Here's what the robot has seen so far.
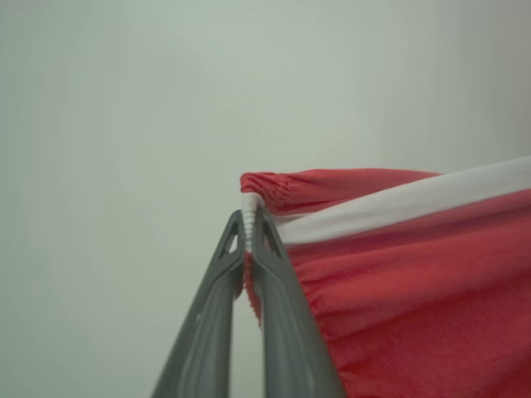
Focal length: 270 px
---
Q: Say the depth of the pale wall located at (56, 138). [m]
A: Approximately 0.467 metres.
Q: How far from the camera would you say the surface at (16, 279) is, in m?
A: Approximately 0.407 metres.
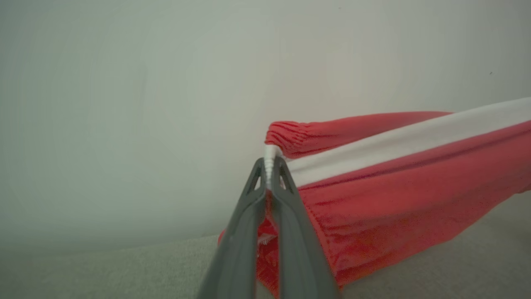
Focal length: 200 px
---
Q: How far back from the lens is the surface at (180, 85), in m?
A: Approximately 0.265 metres.
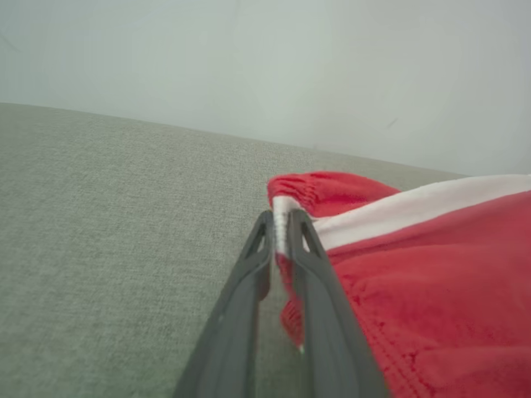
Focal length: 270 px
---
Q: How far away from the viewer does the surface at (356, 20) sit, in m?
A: Approximately 0.369 metres.
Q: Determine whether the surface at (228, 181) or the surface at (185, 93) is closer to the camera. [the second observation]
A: The surface at (185, 93).
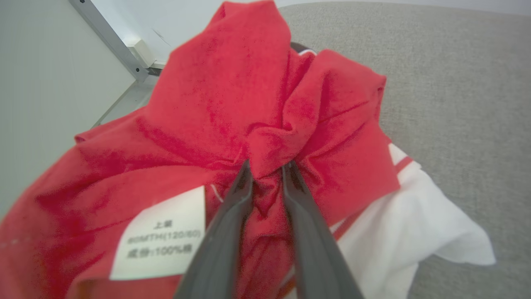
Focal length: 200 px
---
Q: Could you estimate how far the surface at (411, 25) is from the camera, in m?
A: Approximately 0.192 metres.
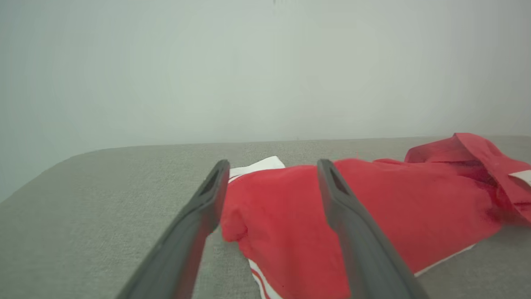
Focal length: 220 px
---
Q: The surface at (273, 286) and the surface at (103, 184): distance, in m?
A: Approximately 0.279 metres.
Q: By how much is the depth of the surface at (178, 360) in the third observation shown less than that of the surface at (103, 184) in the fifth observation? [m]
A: 0.195 metres.
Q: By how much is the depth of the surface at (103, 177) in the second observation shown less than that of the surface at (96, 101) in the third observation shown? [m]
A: 0.133 metres.
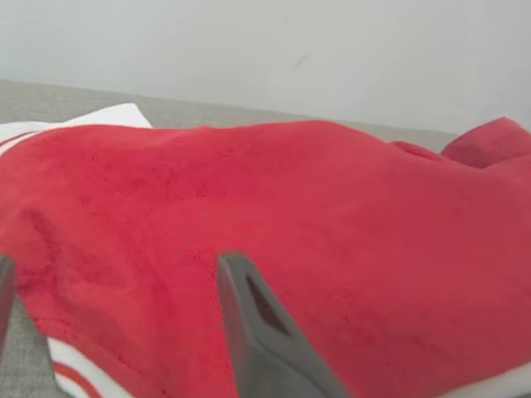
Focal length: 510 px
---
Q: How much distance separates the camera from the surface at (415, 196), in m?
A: Approximately 0.232 metres.
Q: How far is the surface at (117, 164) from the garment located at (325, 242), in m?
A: Approximately 0.084 metres.
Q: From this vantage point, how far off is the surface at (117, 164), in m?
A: Approximately 0.190 metres.
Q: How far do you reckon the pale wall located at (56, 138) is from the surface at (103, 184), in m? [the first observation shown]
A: Approximately 0.122 metres.
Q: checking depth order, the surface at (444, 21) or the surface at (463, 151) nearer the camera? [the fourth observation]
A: The surface at (463, 151).
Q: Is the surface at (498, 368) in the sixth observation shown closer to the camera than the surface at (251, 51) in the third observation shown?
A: Yes.
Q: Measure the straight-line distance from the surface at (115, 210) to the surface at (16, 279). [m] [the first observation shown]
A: Approximately 0.198 metres.
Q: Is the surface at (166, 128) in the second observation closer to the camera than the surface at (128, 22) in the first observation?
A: Yes.
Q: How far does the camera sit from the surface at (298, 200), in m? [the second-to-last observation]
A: Approximately 0.186 metres.
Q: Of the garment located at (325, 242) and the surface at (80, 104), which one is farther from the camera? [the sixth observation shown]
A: The surface at (80, 104).
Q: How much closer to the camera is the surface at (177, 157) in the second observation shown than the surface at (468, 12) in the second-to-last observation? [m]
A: 0.182 metres.
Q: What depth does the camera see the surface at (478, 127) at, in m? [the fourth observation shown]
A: Approximately 0.120 metres.
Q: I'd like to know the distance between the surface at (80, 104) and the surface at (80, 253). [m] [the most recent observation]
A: Approximately 0.190 metres.
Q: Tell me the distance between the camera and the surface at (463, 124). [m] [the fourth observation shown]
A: Approximately 0.123 metres.
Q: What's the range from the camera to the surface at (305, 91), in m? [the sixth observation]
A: Approximately 0.617 metres.
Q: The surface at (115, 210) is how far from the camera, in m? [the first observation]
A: Approximately 0.478 metres.
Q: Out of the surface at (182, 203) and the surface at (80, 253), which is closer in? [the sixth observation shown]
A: The surface at (80, 253).
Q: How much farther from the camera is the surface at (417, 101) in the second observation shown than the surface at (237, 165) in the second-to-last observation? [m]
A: 0.056 metres.
